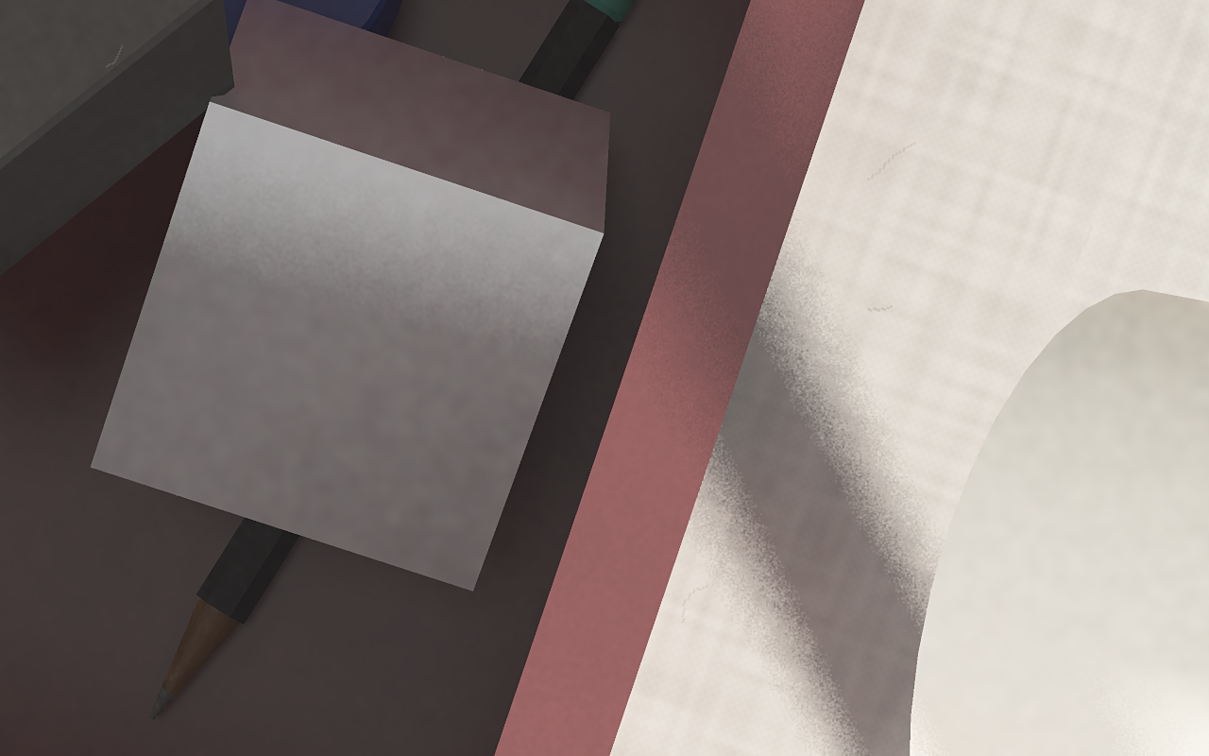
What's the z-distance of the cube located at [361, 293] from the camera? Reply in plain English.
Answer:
Depth: 52.9 cm.
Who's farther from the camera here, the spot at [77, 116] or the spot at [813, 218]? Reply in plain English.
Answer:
The spot at [813, 218] is deeper.
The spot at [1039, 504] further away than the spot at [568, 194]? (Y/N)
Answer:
N
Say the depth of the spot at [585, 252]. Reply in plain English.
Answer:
The depth is 52.6 cm.
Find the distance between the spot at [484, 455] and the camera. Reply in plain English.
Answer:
It's about 53.6 cm away.
